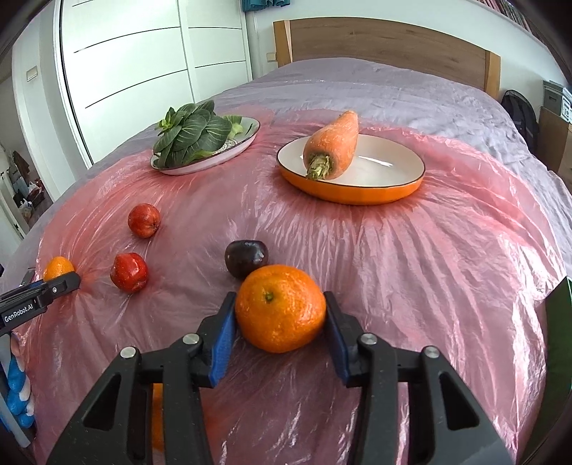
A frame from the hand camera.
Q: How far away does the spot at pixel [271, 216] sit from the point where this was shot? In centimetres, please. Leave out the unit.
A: 18.3
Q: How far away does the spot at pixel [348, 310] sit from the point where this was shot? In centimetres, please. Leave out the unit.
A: 11.2
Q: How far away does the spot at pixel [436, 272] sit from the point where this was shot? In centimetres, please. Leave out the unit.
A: 11.6
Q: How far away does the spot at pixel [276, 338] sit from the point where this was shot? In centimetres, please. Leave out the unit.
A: 9.1
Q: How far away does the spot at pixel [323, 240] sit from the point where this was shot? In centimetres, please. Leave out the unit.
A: 15.5
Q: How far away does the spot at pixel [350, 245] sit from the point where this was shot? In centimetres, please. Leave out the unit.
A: 14.7
